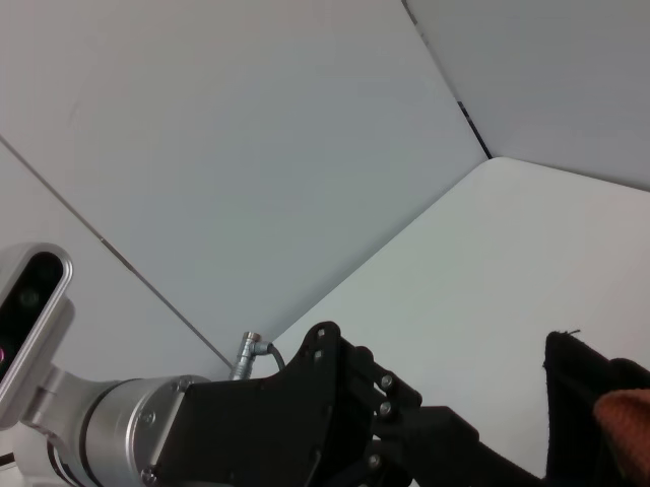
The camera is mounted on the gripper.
Input: Tell me how far into the scene the surface at column 414, row 378 sits, measured from the camera. Measure in cm.
Output: 52.7 cm
Input: What's the distance to the surface at column 8, row 38 from the camera position? Measure in cm.
Output: 54.6 cm
Input: Which is closer to the camera if you compare the surface at column 103, row 98 and the surface at column 540, row 444?
Output: The surface at column 540, row 444
